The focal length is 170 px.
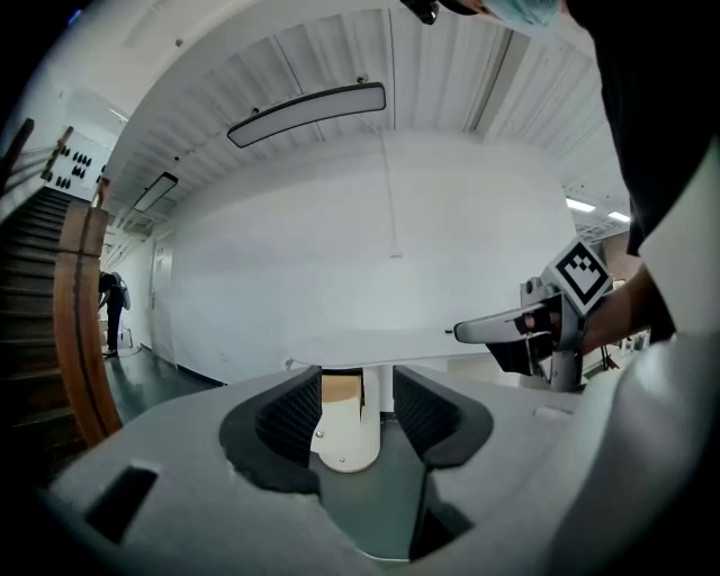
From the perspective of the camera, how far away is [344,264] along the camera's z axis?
1.32 m

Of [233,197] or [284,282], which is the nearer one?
[284,282]

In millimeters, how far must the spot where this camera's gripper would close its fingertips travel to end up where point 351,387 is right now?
778

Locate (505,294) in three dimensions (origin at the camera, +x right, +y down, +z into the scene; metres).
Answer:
(1.164, 0.071, 1.115)

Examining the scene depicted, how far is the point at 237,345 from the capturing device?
1.43 meters

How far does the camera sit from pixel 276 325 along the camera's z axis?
4.515ft

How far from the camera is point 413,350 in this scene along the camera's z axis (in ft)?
2.44

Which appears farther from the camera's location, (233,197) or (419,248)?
(233,197)

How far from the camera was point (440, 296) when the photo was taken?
1.19 meters

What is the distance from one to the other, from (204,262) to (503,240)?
10.025 feet

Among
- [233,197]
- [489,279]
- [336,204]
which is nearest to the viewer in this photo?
[489,279]

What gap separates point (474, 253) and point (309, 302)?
4.483 ft

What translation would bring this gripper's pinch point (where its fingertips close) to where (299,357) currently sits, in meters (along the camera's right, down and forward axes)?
(-0.279, 0.270, 0.596)

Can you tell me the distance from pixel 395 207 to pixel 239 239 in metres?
1.55

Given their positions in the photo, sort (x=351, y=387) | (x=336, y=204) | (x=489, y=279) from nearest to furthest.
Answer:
(x=351, y=387), (x=489, y=279), (x=336, y=204)

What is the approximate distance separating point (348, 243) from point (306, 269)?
404mm

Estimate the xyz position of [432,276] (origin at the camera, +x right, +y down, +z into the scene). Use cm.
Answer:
(54.1, -6.9, 121.3)

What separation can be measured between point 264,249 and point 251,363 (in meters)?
1.12

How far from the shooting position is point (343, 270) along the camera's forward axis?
131.5 centimetres

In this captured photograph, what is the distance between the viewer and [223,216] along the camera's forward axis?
1.57 m

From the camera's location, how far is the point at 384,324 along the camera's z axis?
4.066 ft

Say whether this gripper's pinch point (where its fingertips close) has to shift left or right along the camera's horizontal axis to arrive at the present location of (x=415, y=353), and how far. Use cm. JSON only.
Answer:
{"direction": "right", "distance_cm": 23.7}

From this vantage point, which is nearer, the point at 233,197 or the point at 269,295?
the point at 269,295

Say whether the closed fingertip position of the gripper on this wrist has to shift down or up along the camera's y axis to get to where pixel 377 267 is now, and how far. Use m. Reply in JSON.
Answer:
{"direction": "up", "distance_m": 0.192}

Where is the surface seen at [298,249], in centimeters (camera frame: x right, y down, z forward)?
(-52.6, -31.0, 138.6)

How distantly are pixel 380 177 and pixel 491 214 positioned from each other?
39.42 inches

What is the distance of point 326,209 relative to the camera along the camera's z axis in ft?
4.50
